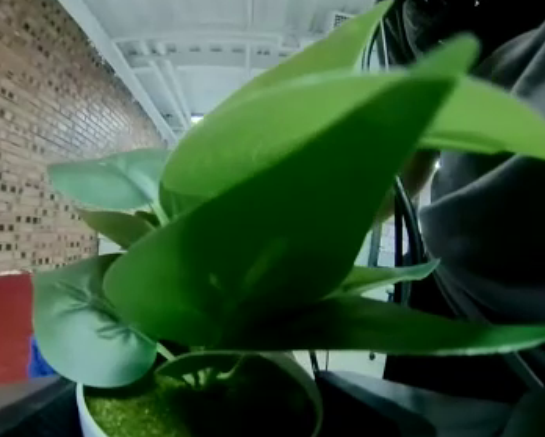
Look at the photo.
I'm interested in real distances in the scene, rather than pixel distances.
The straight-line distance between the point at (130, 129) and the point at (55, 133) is 4.9 feet.
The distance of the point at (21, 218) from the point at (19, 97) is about 2.9 feet.
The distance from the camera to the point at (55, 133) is 4.6 feet.
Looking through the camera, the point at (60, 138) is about 4.8 feet away.
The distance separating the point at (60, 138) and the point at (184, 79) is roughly 7.6 feet.
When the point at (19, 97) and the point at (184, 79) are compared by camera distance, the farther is the point at (184, 79).
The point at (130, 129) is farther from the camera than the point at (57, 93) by 4.8 feet.
